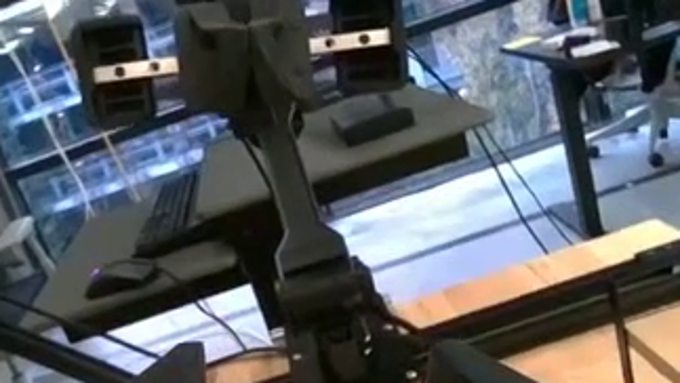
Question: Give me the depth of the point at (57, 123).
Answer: 3.47 m

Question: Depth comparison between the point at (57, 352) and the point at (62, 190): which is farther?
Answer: The point at (62, 190)

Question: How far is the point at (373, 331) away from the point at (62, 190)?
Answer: 3.26 m

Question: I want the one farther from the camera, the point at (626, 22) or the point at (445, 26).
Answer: The point at (445, 26)

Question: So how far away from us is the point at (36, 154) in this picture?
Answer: 3.49 m

